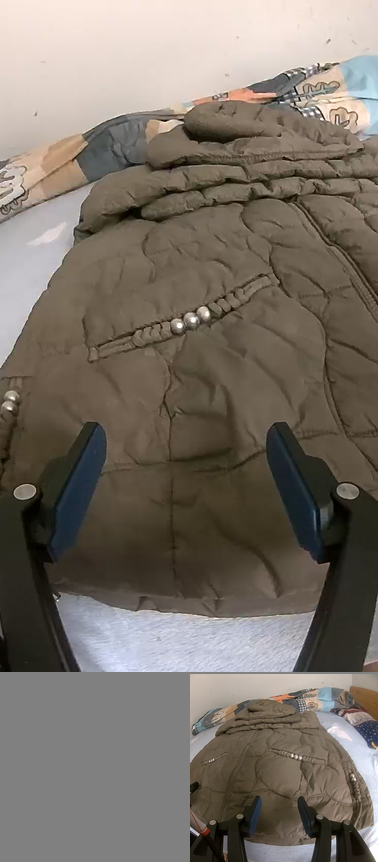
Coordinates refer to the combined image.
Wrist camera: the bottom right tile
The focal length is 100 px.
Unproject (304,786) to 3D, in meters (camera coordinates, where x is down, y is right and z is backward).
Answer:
(0.029, 0.034, -0.153)

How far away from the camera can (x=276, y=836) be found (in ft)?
0.353

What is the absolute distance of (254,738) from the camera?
28.0 cm

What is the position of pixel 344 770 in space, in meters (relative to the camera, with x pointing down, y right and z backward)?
(0.003, 0.124, -0.166)

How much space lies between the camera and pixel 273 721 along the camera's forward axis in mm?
325

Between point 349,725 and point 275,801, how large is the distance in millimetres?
677

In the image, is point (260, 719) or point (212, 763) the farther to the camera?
point (260, 719)

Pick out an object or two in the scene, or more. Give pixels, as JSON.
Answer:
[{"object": "starred pillow", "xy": [373, 733]}]

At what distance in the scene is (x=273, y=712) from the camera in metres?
0.336

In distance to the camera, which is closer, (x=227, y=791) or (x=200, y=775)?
(x=227, y=791)

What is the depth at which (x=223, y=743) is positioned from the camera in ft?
0.938

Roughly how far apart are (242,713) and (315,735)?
1.153 ft

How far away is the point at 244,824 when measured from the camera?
0.204ft

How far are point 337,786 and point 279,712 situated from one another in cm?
33.3

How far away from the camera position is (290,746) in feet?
0.754

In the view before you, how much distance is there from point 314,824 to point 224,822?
0.079 meters

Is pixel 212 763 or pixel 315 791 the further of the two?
pixel 212 763

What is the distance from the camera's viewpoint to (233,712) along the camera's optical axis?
2.156 feet
